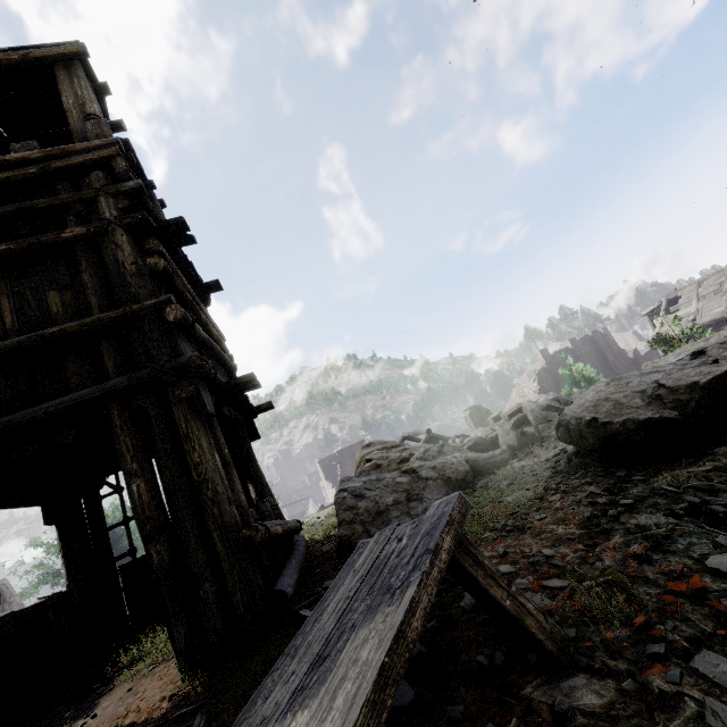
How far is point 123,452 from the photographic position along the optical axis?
12.6 feet

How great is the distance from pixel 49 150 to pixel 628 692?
7.64 m

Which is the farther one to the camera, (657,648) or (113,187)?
(113,187)

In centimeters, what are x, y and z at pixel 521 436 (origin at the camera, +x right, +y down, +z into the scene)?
(325, 150, 746)

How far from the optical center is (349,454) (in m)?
46.7

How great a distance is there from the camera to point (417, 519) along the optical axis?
2.17 metres

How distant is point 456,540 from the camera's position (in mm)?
1716

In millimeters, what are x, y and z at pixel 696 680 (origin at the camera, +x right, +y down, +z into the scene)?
(1326, 1262, 1445)

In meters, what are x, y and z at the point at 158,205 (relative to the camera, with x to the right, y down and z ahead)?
(-4.66, -3.60, 8.27)

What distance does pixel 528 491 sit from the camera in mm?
4496

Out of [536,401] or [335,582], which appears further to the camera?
[536,401]

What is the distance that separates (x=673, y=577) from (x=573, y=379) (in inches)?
1075

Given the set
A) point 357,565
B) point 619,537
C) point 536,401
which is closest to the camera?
point 357,565

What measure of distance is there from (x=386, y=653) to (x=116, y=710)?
3.78 metres

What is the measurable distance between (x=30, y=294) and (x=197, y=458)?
9.72ft

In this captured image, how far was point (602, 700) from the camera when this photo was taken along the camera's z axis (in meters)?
1.50

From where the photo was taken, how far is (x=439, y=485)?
5742 millimetres

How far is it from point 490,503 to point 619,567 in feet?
7.73

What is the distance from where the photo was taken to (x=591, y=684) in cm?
158

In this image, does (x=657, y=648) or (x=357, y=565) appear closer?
(x=657, y=648)

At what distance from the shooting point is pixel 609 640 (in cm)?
172

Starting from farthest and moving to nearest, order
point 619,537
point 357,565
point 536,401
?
point 536,401 > point 619,537 > point 357,565

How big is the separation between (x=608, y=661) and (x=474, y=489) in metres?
4.12
